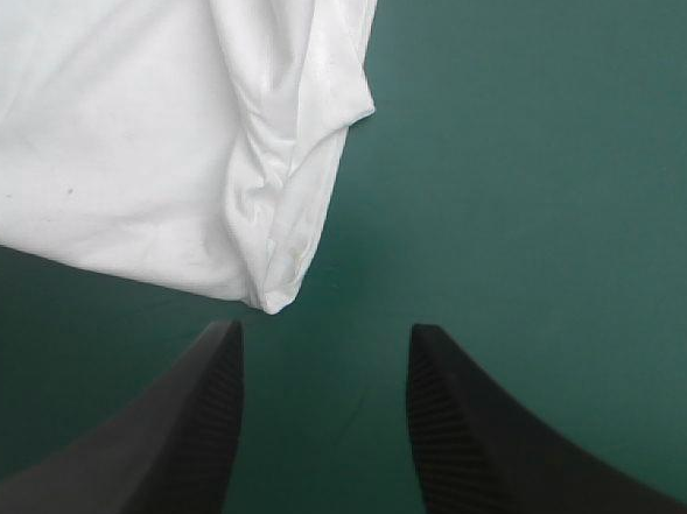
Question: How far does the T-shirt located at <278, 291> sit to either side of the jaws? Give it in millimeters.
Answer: 21 left

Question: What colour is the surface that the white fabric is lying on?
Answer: Green

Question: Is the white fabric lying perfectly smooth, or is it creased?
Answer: The white fabric is creased, with raised folds along its right side.

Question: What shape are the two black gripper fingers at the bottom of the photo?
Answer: Tapered, narrowing towards the tips

